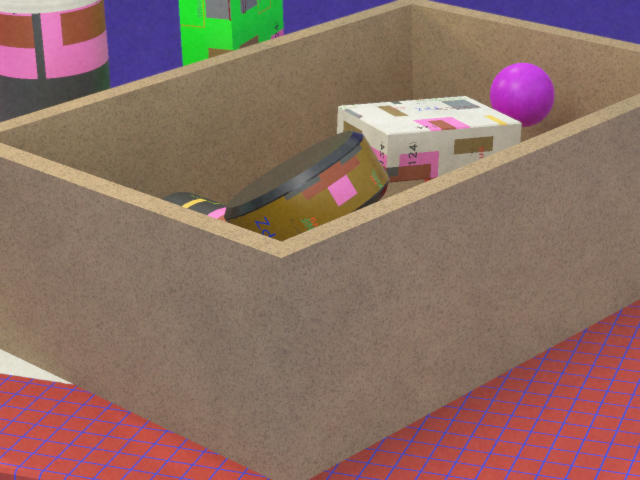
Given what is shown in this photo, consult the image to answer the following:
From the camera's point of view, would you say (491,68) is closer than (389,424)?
No

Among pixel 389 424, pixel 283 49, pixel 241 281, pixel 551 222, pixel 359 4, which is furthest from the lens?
pixel 359 4

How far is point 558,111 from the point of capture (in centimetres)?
113.6

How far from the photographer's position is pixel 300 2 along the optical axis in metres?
4.21

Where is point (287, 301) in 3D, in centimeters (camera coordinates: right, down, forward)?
(-1.5, 2.8, 80.9)

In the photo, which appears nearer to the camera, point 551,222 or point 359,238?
point 359,238

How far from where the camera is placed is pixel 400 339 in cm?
87.7

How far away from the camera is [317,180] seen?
88.4 cm

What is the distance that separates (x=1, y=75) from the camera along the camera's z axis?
1117mm

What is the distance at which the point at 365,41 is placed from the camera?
117.4 cm

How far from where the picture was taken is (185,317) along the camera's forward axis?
0.86 m

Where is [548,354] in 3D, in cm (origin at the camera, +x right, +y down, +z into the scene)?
(12.5, 6.3, 96.9)

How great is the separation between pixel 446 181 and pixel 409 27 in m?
0.34

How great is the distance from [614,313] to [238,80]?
0.900 ft

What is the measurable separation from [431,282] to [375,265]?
4.7 cm

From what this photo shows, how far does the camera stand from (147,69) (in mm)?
3739

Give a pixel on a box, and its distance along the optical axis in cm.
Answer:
(429, 134), 98.0 cm

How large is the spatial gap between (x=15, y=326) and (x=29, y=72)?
7.87 inches
